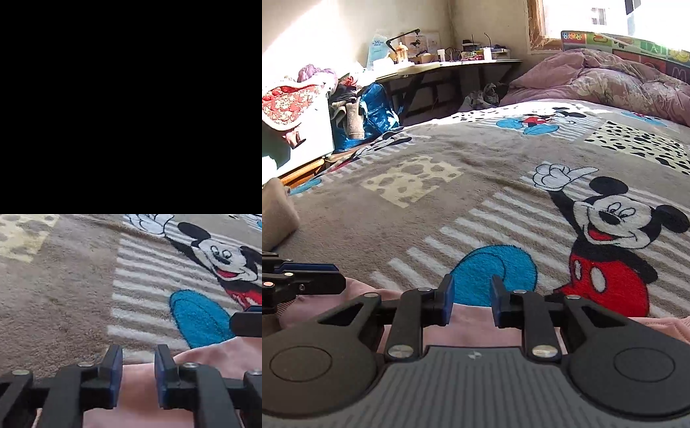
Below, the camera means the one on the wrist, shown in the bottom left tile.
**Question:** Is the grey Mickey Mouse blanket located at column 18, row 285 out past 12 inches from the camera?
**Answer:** No.

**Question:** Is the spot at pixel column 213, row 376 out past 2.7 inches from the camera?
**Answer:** Yes.

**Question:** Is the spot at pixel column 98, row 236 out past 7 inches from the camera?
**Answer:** Yes.

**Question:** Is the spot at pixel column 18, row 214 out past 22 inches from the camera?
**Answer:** No.

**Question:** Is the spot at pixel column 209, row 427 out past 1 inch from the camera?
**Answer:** Yes.

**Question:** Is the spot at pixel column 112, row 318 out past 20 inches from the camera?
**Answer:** No.

